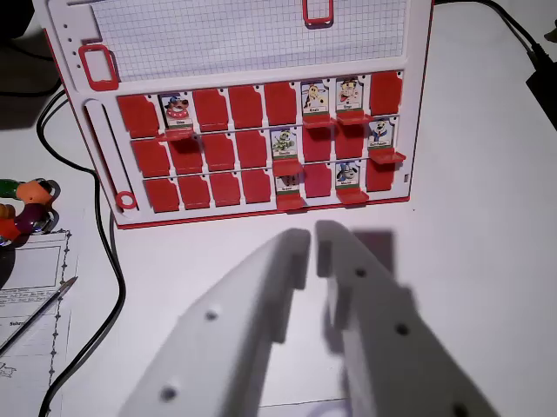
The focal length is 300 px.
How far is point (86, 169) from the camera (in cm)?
34.7
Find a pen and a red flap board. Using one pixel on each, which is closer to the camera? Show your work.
Pen: at (66, 286), depth ≈ 30.4 cm
Red flap board: at (137, 110), depth ≈ 26.6 cm
Depths: 26.6 < 30.4
Answer: red flap board
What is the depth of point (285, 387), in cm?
27.1
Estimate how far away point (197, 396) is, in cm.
4.9
